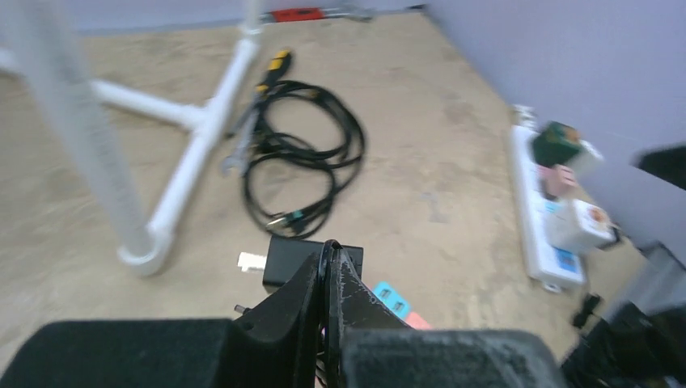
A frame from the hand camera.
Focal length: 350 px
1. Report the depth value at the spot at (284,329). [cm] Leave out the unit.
7.2
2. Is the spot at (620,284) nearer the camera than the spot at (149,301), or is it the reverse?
spot at (149,301)
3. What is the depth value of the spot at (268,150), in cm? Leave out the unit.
46.6
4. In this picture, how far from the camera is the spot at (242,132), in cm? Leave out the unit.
47.3
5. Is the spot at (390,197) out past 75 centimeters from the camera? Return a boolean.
false
